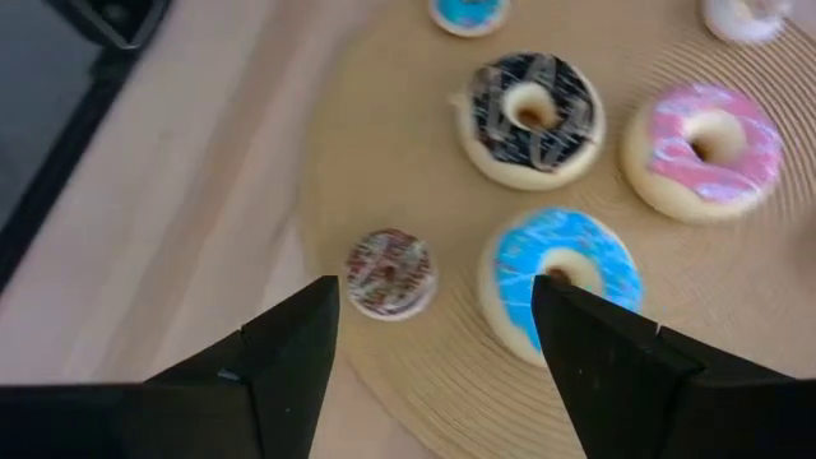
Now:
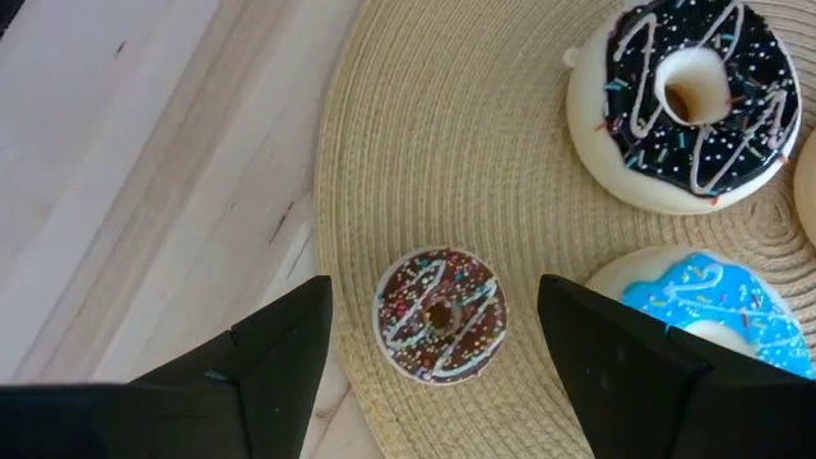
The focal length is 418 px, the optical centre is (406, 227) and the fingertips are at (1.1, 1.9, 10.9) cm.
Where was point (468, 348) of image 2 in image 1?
[407, 288]
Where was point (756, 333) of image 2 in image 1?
[591, 250]
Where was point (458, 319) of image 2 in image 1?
[400, 272]
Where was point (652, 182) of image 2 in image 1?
[512, 167]
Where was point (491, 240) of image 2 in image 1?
[417, 218]
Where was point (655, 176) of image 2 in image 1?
[513, 163]
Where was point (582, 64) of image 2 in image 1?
[459, 102]
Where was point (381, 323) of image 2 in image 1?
[348, 279]
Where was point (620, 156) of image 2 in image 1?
[489, 153]
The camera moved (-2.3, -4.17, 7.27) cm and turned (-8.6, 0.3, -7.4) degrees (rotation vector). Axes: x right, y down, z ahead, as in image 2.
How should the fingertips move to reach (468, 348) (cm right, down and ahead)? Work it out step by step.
Same point in image 1: (407, 288)
Lens distortion: small
Without the rotation = (407, 288) rotated by (8.6, -0.3, 7.4) degrees = (401, 224)
Parallax in y = 224 - 348 = -124 px
Pixels from centre = 224 - 227 = -3 px
Depth = (focal length * move down - pixels from centre * move ahead) / parallax = (418 * (-4.17) - (-3) * 7.27) / (-124) = (-1743.06 - (-21.81)) / (-124) = -1721.25 / (-124) = 13.9 cm
Right of the camera = (x - centre x) * depth / focal length = (468 - 406) * 13.9 / 418 = 2.1 cm
Down from the camera = (y - centre y) * depth / focal length = (348 - 227) * 13.9 / 418 = 4.0 cm
Offset = (right, down, depth) - fingertips = (2.1, 4.0, 13.9) - (1.1, 1.9, 10.9) = (1.0, 2.1, 3.0) cm
If I closed now, would that point be between the fingertips? no
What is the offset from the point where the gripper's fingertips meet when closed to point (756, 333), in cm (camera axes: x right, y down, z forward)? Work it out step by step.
Same point in image 1: (591, 250)
Lens distortion: small
Without the rotation = (591, 250) rotated by (8.6, -0.3, 7.4) degrees = (588, 211)
Parallax in x = 588 - 756 = -168 px
Pixels from centre = 588 - 406 = 182 px
Depth = (focal length * move right - pixels from centre * move ahead) / parallax = (418 * (-2.3) - 182 * 7.27) / (-168) = (-961.4 - 1323.14) / (-168) = -2284.54 / (-168) = 13.6 cm
Right of the camera ≈ 11.6 cm
Down from the camera ≈ 3.5 cm
Offset = (right, down, depth) - fingertips = (11.6, 3.5, 13.6) - (1.1, 1.9, 10.9) = (10.5, 1.6, 2.7) cm
If I closed now, would that point be between the fingertips? no
